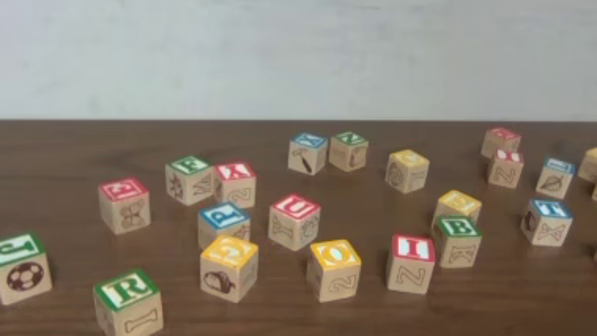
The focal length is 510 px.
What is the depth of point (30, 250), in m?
0.327
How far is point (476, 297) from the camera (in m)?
0.386
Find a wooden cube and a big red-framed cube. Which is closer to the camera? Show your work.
Wooden cube: at (16, 259), depth ≈ 31.8 cm
Big red-framed cube: at (296, 212), depth ≈ 40.4 cm
Compare the depths: 31.8 < 40.4
Answer: wooden cube
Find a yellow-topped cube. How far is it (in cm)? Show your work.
Location: (334, 261)
Edges: (334, 240), (334, 298)
Apparent size = 298 - 240 = 58 px
Actual size ≈ 4.1 cm
Depth = focal length × actual size / apparent size = 510 × 4.1 / 58 = 36.1 cm
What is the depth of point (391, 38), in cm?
62.1
